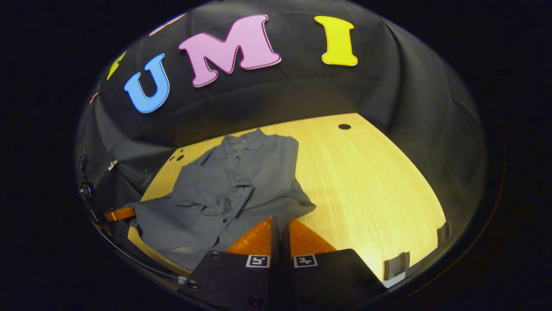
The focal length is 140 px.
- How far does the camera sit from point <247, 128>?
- 0.654 meters, roughly.
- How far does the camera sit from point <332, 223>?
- 0.231 meters, roughly.
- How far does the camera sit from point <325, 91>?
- 0.497 meters, roughly.
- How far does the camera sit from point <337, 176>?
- 0.324 meters, roughly.
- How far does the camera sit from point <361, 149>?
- 0.380 meters, roughly.
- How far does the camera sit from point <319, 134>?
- 0.499 meters, roughly.
